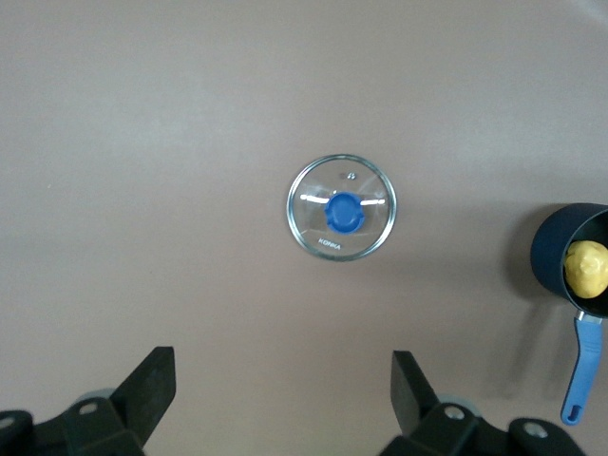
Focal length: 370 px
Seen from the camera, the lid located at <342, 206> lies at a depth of 53.9 cm.
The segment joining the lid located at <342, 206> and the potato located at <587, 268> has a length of 37.5 cm.
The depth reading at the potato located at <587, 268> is 54.0 cm.
